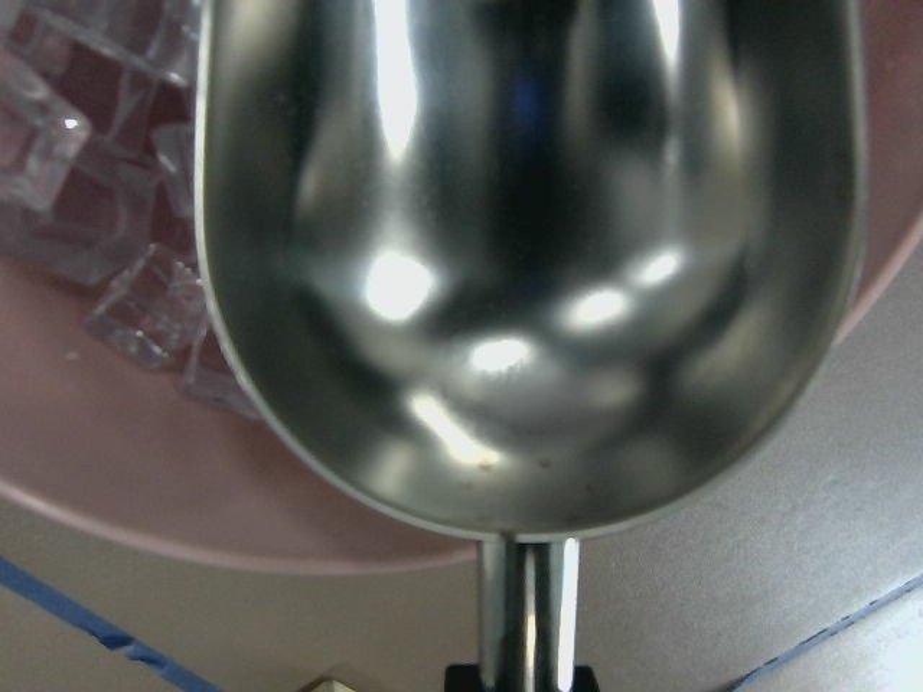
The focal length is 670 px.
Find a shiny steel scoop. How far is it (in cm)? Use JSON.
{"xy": [530, 248], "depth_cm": 11.9}
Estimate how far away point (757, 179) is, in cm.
11.0
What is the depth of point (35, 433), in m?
0.120
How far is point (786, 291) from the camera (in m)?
0.108
